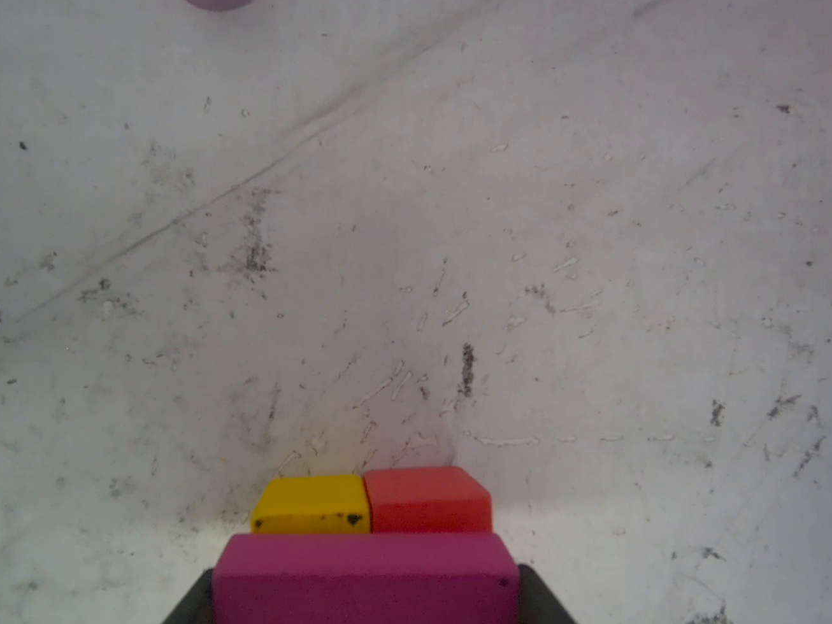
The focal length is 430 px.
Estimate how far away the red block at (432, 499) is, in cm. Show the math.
Actual size ≈ 3.0 cm
Edges: (369, 500), (491, 499)
Apparent size = sqrt((491 - 369)^2 + (500 - 499)^2) = 122 px
Depth = focal length * actual size / apparent size = 430 * 3.0 / 122 = 10.6 cm
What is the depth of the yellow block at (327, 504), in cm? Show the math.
Actual size ≈ 2.8 cm
Edges: (255, 506), (369, 503)
Apparent size = sqrt((369 - 255)^2 + (506 - 503)^2) = 114 px
Depth = focal length * actual size / apparent size = 430 * 2.8 / 114 = 10.6 cm
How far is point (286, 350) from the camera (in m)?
0.130
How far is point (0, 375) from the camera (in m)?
0.124
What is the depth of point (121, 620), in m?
0.126
